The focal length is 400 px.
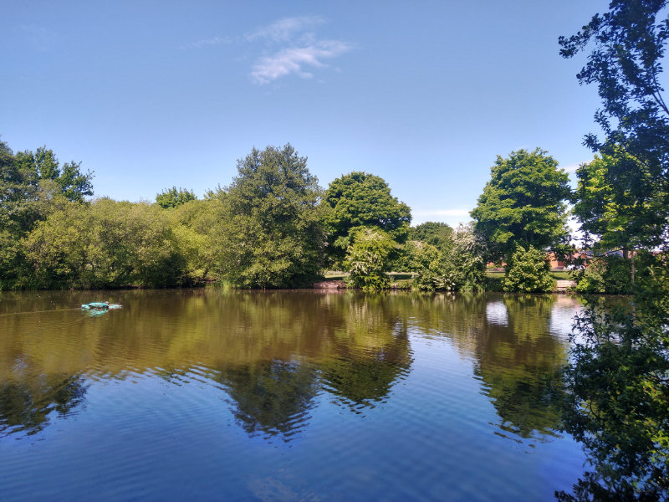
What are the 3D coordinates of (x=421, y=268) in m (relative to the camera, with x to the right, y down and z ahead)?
(10.53, 2.17, 48.56)

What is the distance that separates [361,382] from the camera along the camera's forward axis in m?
13.2

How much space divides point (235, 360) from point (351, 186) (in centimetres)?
4283

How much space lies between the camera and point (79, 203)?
48.8m

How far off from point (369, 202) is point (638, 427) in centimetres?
4905

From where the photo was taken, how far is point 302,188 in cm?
4853

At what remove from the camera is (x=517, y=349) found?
58.0 ft

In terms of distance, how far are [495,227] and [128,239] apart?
41.2 meters

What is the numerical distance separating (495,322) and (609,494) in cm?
1867

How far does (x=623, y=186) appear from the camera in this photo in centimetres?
758

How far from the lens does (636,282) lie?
7.36 metres

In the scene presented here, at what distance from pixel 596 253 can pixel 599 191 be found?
1258 mm

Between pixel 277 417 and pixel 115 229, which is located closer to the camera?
pixel 277 417

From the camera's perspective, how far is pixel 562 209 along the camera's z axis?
147ft

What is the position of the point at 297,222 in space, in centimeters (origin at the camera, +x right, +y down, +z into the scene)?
(-432, -325, 4681)

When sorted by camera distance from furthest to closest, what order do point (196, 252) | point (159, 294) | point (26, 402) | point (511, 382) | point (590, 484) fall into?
point (196, 252), point (159, 294), point (511, 382), point (26, 402), point (590, 484)

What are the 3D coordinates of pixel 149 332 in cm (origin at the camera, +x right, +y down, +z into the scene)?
(-950, 418, 2067)

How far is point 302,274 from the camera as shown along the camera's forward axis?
165 ft

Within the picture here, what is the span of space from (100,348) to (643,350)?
731 inches

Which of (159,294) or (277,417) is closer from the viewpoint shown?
(277,417)

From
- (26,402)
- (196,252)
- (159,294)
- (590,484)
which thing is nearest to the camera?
(590,484)

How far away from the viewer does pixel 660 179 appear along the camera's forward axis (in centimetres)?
728

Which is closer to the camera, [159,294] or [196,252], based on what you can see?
[159,294]
